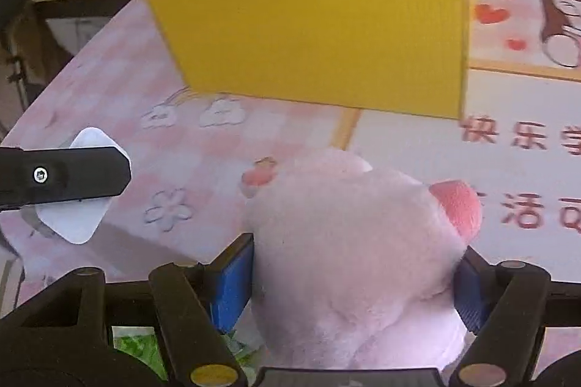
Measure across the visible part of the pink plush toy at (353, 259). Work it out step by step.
Real size ≈ 5.3 cm
Edge pixels: (255, 259), (460, 259)
Apparent size = 460 − 255 = 205 px
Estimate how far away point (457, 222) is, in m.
0.12
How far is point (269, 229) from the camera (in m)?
0.12
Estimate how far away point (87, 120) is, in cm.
39.5
